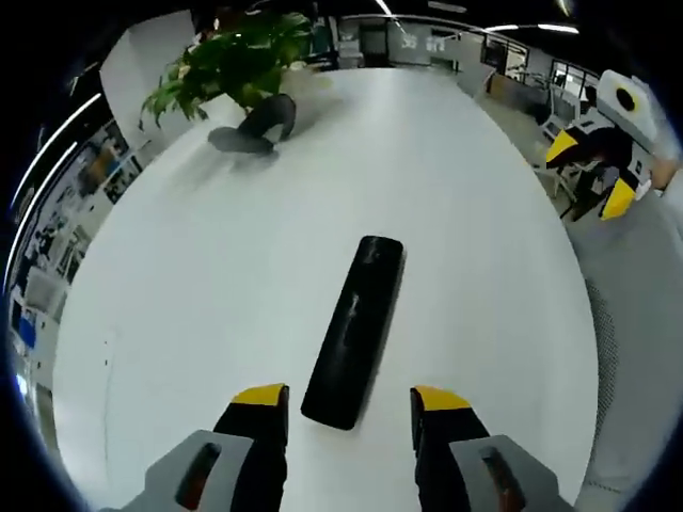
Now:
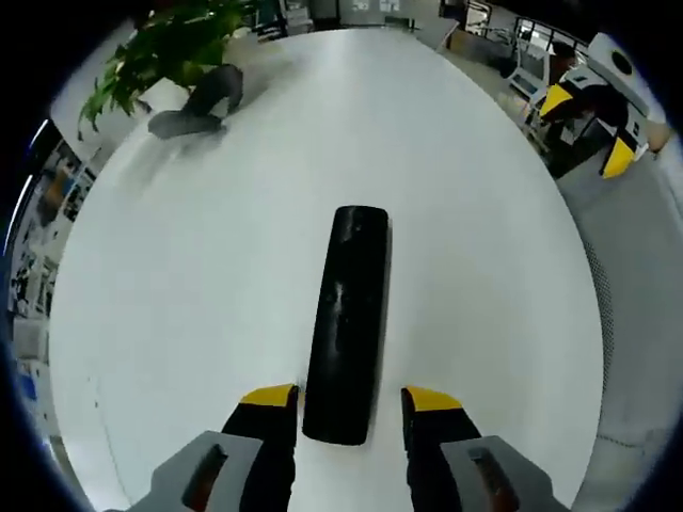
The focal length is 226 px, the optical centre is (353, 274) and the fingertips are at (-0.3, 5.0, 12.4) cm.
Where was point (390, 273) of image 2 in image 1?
[399, 292]
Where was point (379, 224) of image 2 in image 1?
[395, 254]
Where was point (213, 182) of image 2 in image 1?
[261, 199]
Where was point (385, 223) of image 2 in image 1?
[400, 253]
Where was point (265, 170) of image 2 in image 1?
[307, 196]
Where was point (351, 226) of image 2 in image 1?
[373, 252]
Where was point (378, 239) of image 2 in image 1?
[392, 266]
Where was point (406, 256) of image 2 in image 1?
[414, 280]
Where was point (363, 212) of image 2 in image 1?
[383, 242]
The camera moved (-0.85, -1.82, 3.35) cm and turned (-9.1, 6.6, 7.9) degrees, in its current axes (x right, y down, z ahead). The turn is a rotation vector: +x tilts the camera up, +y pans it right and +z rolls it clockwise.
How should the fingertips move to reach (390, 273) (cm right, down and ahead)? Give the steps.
Match in image 1: (399, 292)
Lens distortion: small
Corrected for the turn = (399, 292) rotated by (9.1, -6.6, -7.9) degrees = (372, 251)
Shift in y = 251 - 273 = -22 px
Pixels from centre = 251 - 274 = -23 px
Depth = (focal length * move down - pixels from centre * move ahead) / shift = (226 * (-1.82) - (-23) * 3.35) / (-22) = (-411.32 - (-77.05)) / (-22) = -334.27 / (-22) = 15.2 cm
Right of the camera = (x - centre x) * depth / focal length = (390 - 353) * 15.2 / 226 = 2.5 cm
Down from the camera = (y - centre y) * depth / focal length = (273 - 274) * 15.2 / 226 = -0.1 cm
Offset = (right, down, depth) - fingertips = (2.5, -0.1, 15.2) - (-0.3, 5.0, 12.4) = (2.8, -5.1, 2.8) cm
Is that point where the fingertips would close? no
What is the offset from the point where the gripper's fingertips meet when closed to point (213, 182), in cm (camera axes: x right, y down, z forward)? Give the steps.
Match in image 1: (261, 199)
Lens distortion: too large to triangulate
Estimated depth ~ 19.0 cm
Right of the camera ~ -14.6 cm
Down from the camera ~ -9.6 cm
Offset = (right, down, depth) - fingertips = (-14.6, -9.6, 19.0) - (-0.3, 5.0, 12.4) = (-14.3, -14.6, 6.6) cm
Is that point where the fingertips would close? no
